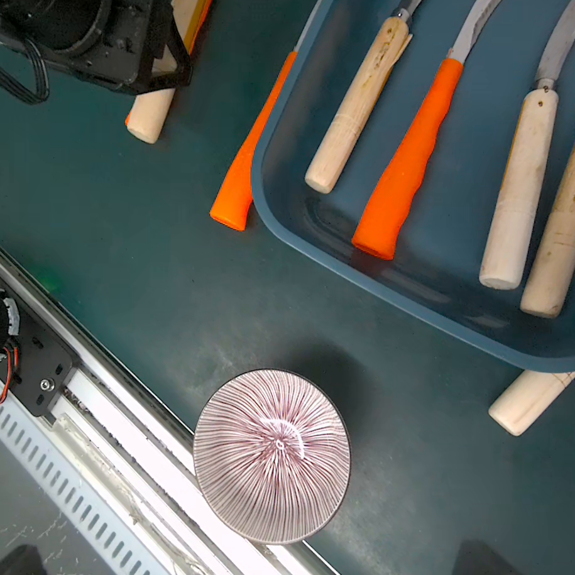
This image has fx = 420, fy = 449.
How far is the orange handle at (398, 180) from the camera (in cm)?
28.7
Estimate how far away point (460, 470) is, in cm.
31.0
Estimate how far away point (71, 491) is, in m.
0.40
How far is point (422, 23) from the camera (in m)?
0.32
